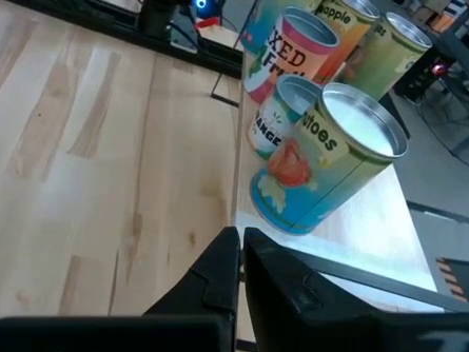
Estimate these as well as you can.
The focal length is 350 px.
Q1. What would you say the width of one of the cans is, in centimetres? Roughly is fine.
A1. The width across one of the cans works out to 6 cm.

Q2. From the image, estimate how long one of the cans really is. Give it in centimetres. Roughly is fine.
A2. The actual length of one of the cans is close to 11 cm.

